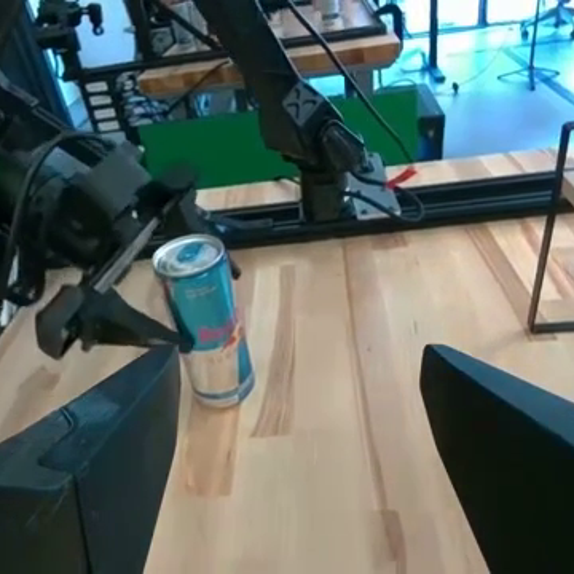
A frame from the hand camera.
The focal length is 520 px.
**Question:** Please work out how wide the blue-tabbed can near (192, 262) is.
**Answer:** 4.4 cm

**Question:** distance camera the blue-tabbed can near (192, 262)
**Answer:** 34.6 cm

